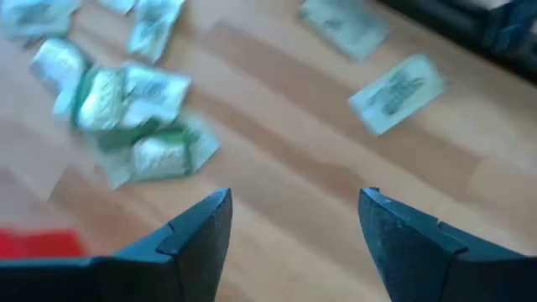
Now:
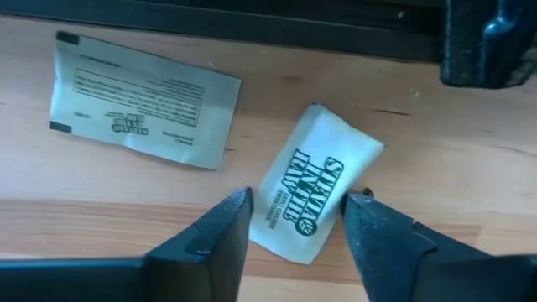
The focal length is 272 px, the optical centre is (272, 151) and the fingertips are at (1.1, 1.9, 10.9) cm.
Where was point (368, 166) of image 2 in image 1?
[431, 99]
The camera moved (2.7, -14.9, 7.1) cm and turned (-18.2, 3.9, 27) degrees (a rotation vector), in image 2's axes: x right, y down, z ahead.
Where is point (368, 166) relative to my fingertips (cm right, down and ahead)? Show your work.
Match in image 1: (431, 99)
Lens distortion: small
Corrected for the turn = (431, 99) rotated by (18.2, -3.9, -27) degrees = (364, -69)
Shift in y = -69 - 166 = -235 px
Pixels from centre = -69 - 151 = -220 px
Depth = (focal length * move down - pixels from centre * move ahead) / shift = (272 * (-14.9) - (-220) * 7.1) / (-235) = (-4052.8 - (-1562)) / (-235) = -2490.8 / (-235) = 10.6 cm
Right of the camera = (x - centre x) * depth / focal length = (368 - 272) * 10.6 / 272 = 3.7 cm
Down from the camera = (y - centre y) * depth / focal length = (166 - 151) * 10.6 / 272 = 0.6 cm
Offset = (right, down, depth) - fingertips = (3.7, 0.6, 10.6) - (1.1, 1.9, 10.9) = (2.6, -1.3, -0.3) cm
Between the fingers? maybe
